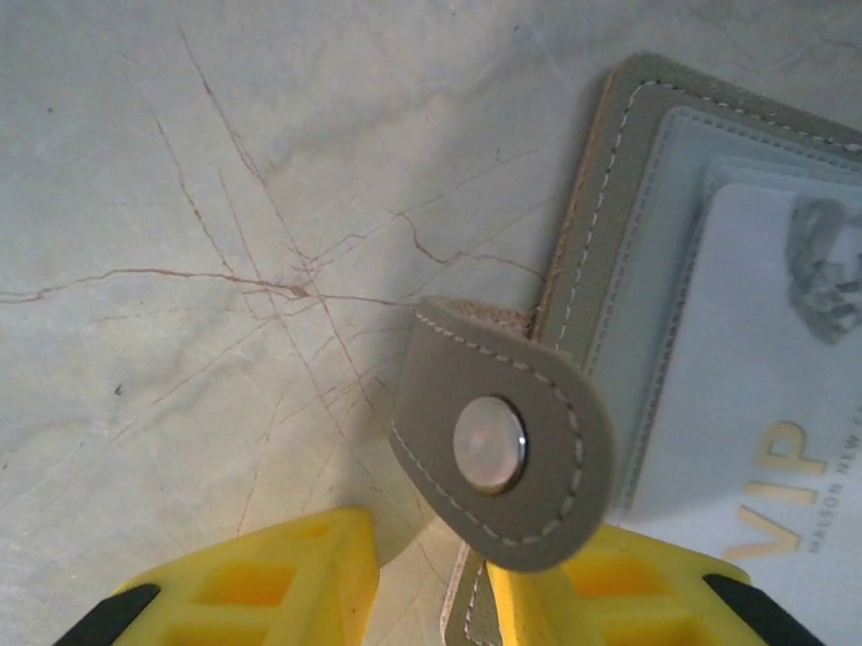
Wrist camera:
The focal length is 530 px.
**If the gripper's lateral error is its position minus the whitish VIP card at pixel (749, 481)'s, with rightward positive in the camera view, is that error negative or positive?**
negative

**Scanning the gripper right-to-left across the camera view, does it line up with the whitish VIP card at pixel (749, 481) before or after crossing where it is now?**
before

